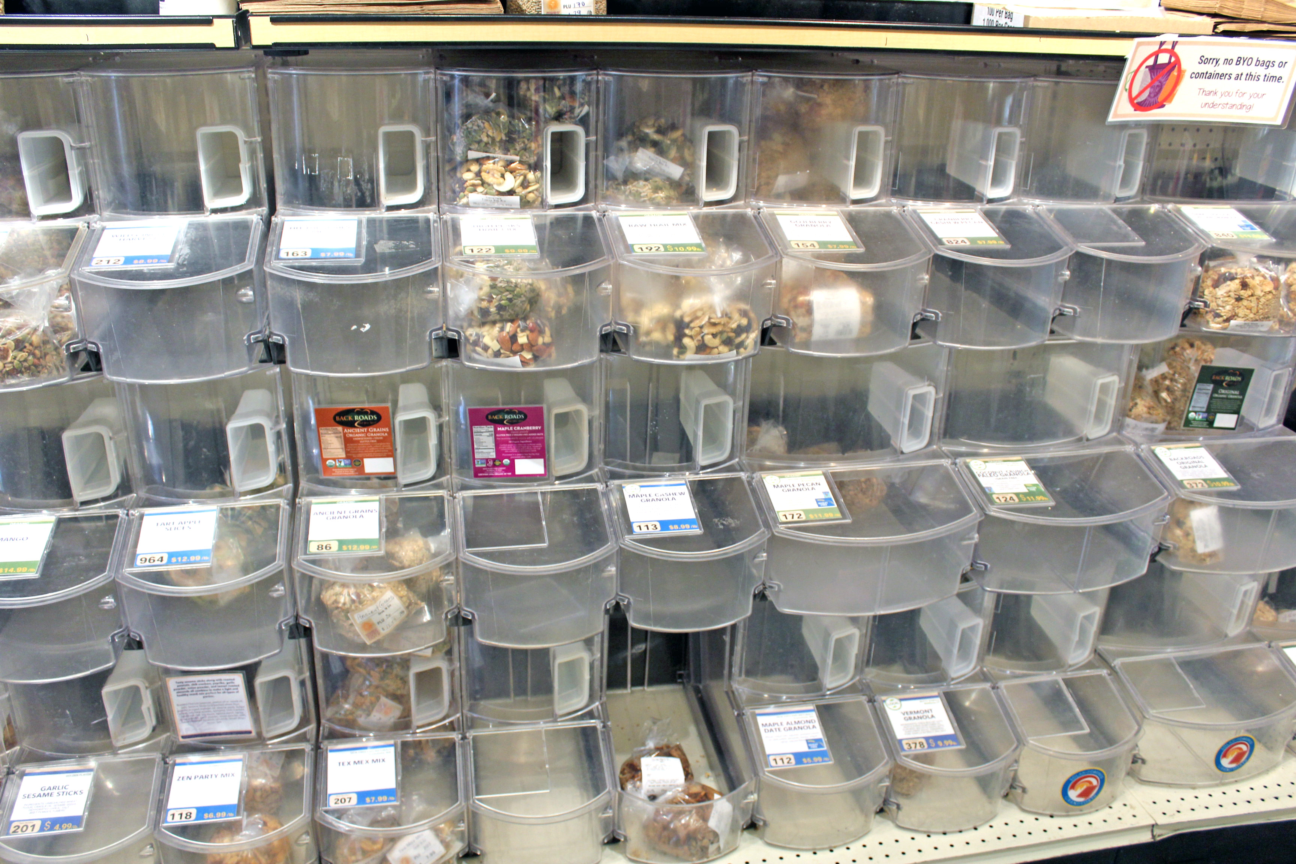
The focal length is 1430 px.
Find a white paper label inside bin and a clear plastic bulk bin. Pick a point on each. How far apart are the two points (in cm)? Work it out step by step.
White paper label inside bin: pixel (817, 231), depth ≈ 193.7 cm
Clear plastic bulk bin: pixel (1065, 524), depth ≈ 202.5 cm
Offset in the image plane ≈ 54.1 cm
Depth offset = 202.5 − 193.7 = 8.8 cm
Straight-line distance = √(offset in the image plane² + depth offset²) = √(54.1² + 8.8²) = 54.8 cm
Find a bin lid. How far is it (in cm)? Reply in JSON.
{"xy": [1069, 485], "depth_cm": 209.2}
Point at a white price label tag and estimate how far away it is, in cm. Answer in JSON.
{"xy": [661, 233], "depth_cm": 188.8}
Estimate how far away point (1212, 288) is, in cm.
205.1
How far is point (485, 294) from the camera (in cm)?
182.0
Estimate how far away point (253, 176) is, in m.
1.876
